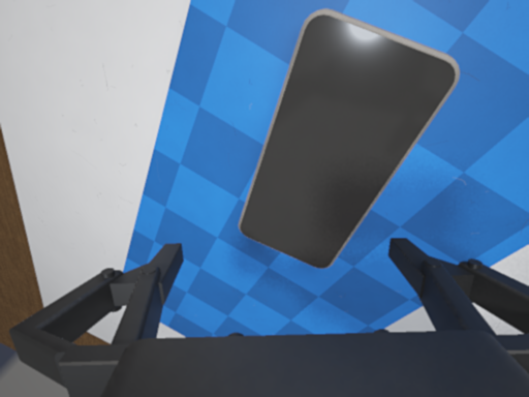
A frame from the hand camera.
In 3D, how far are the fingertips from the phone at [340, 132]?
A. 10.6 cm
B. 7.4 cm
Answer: B
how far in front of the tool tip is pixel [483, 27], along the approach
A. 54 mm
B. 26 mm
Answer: B
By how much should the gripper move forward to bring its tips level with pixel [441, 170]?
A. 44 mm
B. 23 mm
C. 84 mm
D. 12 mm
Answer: A
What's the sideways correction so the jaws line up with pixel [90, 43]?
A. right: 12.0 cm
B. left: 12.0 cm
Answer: B
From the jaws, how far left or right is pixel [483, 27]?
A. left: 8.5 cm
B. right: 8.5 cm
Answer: B
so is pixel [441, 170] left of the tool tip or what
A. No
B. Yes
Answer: A
